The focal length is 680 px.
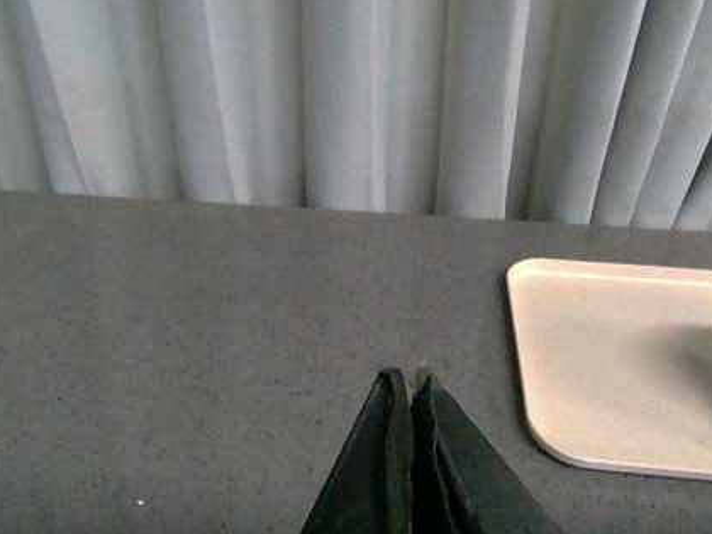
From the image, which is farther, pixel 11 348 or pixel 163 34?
pixel 163 34

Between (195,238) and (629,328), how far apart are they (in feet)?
1.276

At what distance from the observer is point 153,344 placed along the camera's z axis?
1.630 ft

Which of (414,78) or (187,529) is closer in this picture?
(187,529)

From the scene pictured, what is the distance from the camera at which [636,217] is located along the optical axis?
675mm

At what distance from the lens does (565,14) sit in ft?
1.902

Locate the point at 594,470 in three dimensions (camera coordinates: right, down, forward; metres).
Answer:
(0.140, 0.120, 0.404)

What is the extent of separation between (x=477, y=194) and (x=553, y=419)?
286 millimetres

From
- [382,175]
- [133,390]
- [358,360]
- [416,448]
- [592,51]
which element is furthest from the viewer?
[382,175]

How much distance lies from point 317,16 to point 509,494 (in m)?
0.559

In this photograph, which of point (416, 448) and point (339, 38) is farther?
point (339, 38)

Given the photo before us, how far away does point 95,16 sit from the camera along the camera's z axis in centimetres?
61.0

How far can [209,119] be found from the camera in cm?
63.6

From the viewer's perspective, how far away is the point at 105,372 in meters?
0.469

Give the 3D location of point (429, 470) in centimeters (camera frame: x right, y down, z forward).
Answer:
(0.9, 2.4, 8.0)

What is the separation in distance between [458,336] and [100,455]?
0.261 metres

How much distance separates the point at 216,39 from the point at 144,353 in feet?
0.933

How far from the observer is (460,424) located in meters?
0.086

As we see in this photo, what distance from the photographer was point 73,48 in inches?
23.95

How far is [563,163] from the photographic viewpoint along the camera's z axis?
64.5cm

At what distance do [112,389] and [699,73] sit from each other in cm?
52.8

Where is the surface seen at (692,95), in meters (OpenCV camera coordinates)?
(0.290, -0.148, 0.581)

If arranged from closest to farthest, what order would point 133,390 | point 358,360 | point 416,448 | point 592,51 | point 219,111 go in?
1. point 416,448
2. point 133,390
3. point 358,360
4. point 592,51
5. point 219,111
